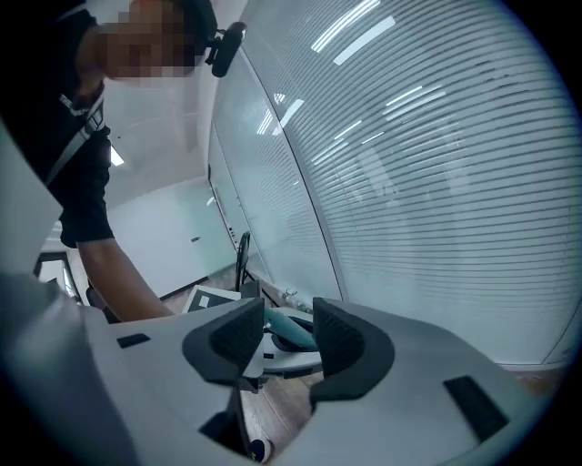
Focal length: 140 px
The depth at the point at (332, 188) is 0.565 m.
The depth at the point at (205, 266) is 3.053 m.
The depth at the point at (292, 197) is 0.792 m.
The depth at the point at (406, 258) is 0.399 m.
